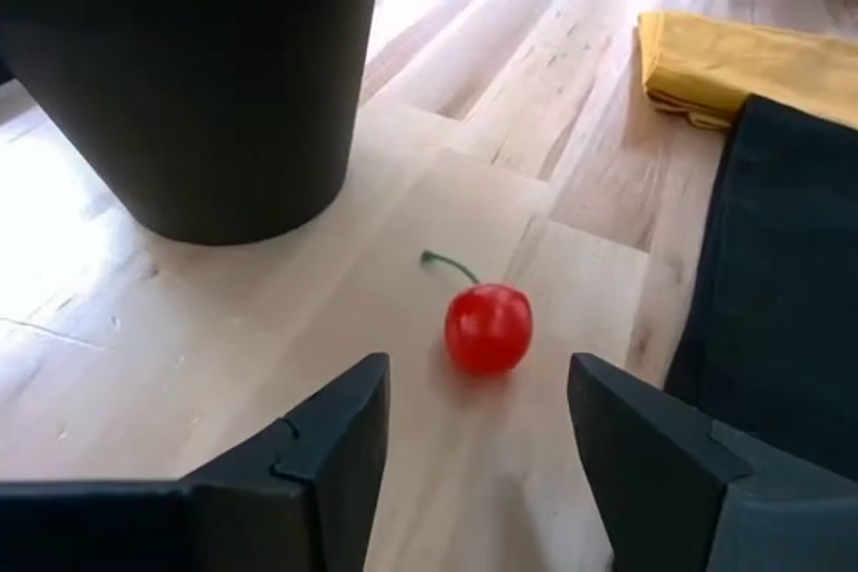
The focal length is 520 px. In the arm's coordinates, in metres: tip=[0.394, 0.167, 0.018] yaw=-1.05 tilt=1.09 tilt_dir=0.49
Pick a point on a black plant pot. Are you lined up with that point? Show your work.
Black plant pot: at (196, 92)
Going straight down, the gripper lands at: (474, 443)
Error right in the picture ~ -0.069 m
Error up in the picture ~ 0.052 m
Picture right, in the arm's axes = (cos(yaw), sin(yaw)) = (cos(-1.05), sin(-1.05)) = (0.498, -0.867)
Picture up, in the arm's axes = (-sin(yaw), cos(yaw)) = (0.867, 0.498)
Move = error right * picture right + error up * picture up = -0.069 * (0.498, -0.867) + 0.052 * (0.867, 0.498) = (0.011, 0.086) m
Target = tip + move = (0.394, 0.167) + (0.011, 0.086) = (0.405, 0.253) m
Distance to move = sqrt(0.011**2 + 0.086**2) = 0.087 m
Lined up (within 0.02 m)? 0.087 >= 0.02, so no
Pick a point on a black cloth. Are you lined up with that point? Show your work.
Black cloth: at (811, 363)
Going straight down, the gripper lands at: (474, 443)
Error right in the picture ~ 0.098 m
Error up in the picture ~ 0.024 m
Picture right, in the arm's axes = (cos(yaw), sin(yaw)) = (cos(-1.05), sin(-1.05)) = (0.498, -0.867)
Picture up, in the arm's axes = (-sin(yaw), cos(yaw)) = (0.867, 0.498)
Move = error right * picture right + error up * picture up = 0.098 * (0.498, -0.867) + 0.024 * (0.867, 0.498) = (0.070, -0.073) m
Target = tip + move = (0.394, 0.167) + (0.070, -0.073) = (0.464, 0.094) m
Distance to move = sqrt(0.070**2 + (-0.073)**2) = 0.101 m
Lined up (within 0.02 m)? 0.101 >= 0.02, so no
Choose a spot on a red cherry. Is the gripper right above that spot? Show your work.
Red cherry: at (490, 320)
Going straight down, the gripper lands at: (474, 443)
Error right in the picture ~ 0.002 m
Error up in the picture ~ 0.024 m
Picture right, in the arm's axes = (cos(yaw), sin(yaw)) = (cos(-1.05), sin(-1.05)) = (0.498, -0.867)
Picture up, in the arm's axes = (-sin(yaw), cos(yaw)) = (0.867, 0.498)
Move = error right * picture right + error up * picture up = 0.002 * (0.498, -0.867) + 0.024 * (0.867, 0.498) = (0.022, 0.010) m
Target = tip + move = (0.394, 0.167) + (0.022, 0.010) = (0.416, 0.177) m
Distance to move = sqrt(0.022**2 + 0.010**2) = 0.024 m
Lined up (within 0.02 m)? 0.024 >= 0.02, so no
